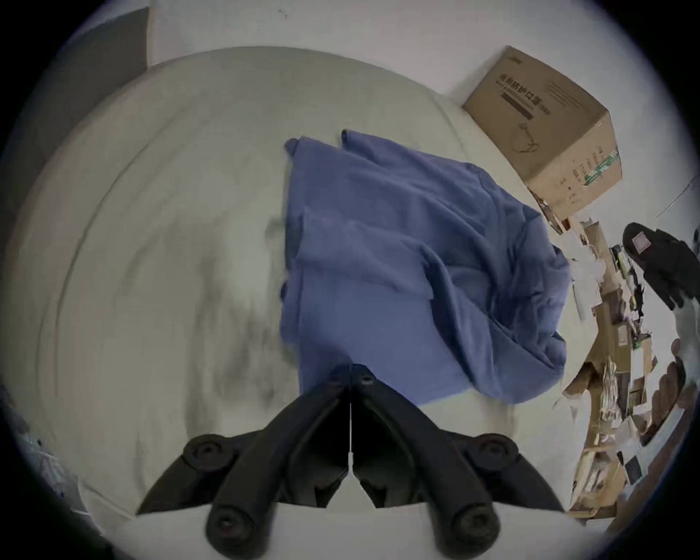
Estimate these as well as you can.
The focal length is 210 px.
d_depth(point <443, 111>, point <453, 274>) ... 10 inches
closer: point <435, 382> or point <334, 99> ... point <435, 382>
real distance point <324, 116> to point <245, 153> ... 5 inches
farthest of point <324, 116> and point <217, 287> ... point <324, 116>
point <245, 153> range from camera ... 6 inches
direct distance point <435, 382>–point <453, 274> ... 4 inches
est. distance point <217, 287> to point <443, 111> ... 28 inches
